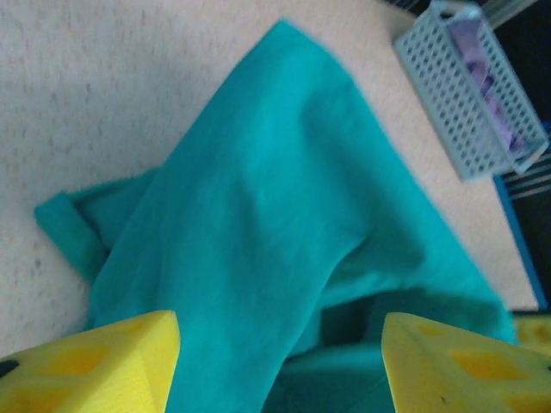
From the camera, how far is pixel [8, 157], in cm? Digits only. 22.2
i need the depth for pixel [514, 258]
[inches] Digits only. 22.9
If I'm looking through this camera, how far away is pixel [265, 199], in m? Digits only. 0.151
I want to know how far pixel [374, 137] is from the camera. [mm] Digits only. 150
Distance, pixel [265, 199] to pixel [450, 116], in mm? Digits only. 497
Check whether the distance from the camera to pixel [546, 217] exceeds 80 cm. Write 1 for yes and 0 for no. 0
